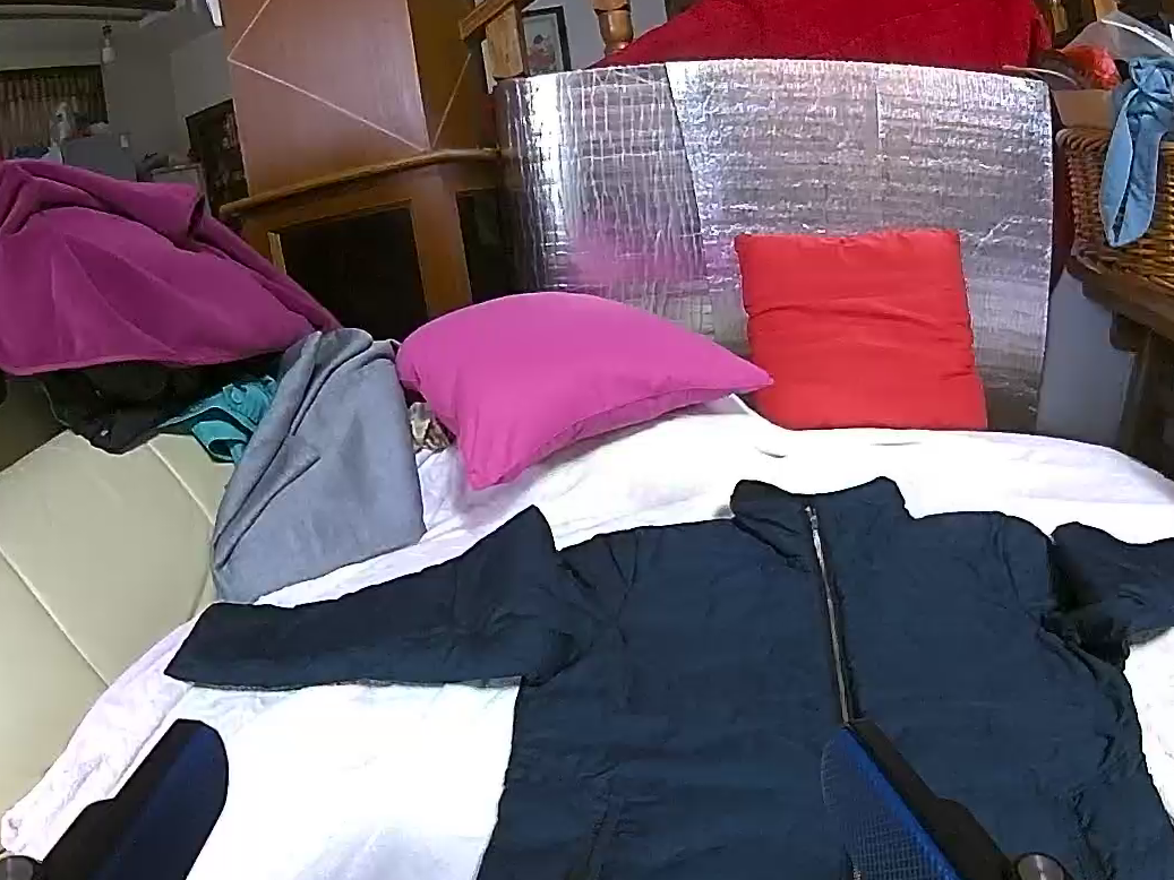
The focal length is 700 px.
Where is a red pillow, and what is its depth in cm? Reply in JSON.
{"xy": [858, 328], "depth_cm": 96.5}
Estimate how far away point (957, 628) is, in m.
0.48
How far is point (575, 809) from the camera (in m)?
0.41
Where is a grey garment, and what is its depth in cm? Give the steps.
Position in the image: (324, 491)
Opposite edges: (232, 474), (413, 449)
Apparent size = √((413 - 232)² + (474 - 449)²) = 183 px
Real size ≈ 22.4 cm
Depth = focal length × real size / apparent size = 700 × 22.4 / 183 = 85.7 cm
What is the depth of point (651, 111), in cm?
101.7
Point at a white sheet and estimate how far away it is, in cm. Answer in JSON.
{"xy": [336, 869], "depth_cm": 40.3}
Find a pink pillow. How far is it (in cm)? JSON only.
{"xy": [537, 373], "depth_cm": 76.5}
